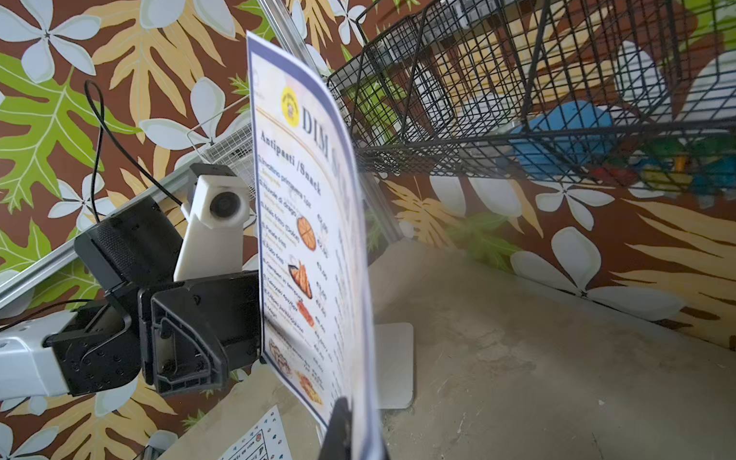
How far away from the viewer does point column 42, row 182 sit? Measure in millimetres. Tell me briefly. Relative to the camera, point column 42, row 182 sits at a depth of 531 millimetres.
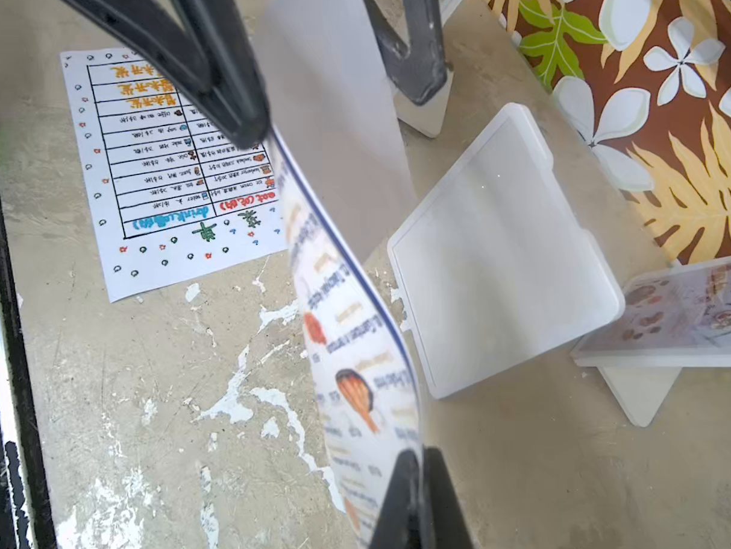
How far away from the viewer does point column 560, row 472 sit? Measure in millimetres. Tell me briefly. Relative to the camera, point column 560, row 472 sits at a depth of 405 millimetres.
